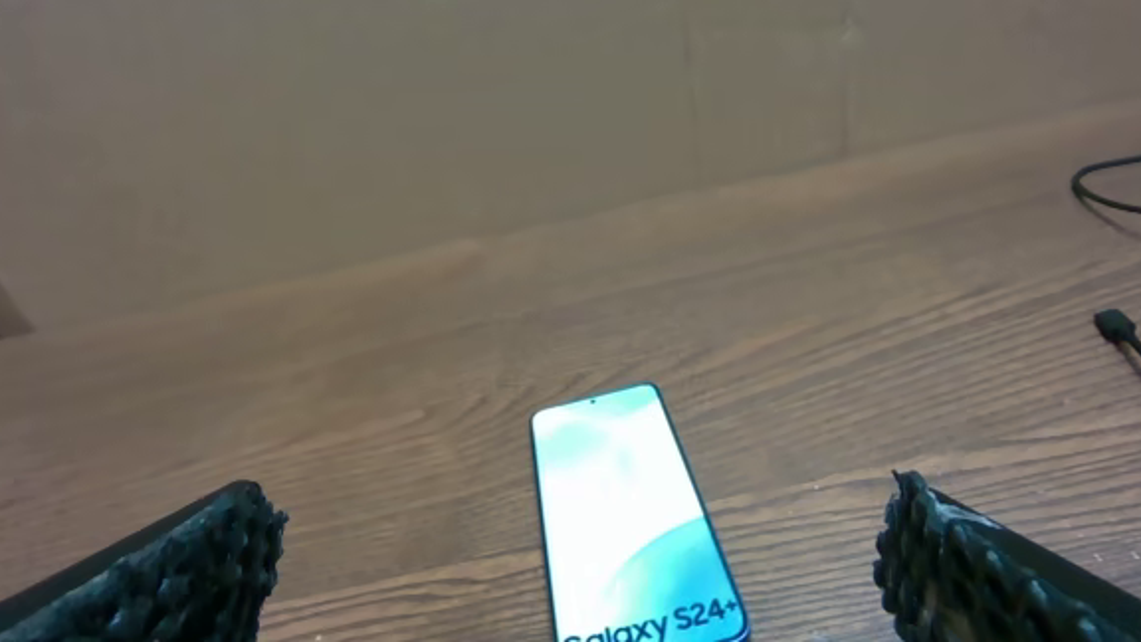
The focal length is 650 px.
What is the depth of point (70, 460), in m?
0.428
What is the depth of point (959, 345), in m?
0.363
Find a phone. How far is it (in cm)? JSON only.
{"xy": [644, 589], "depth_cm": 26.0}
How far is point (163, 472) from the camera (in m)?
0.398
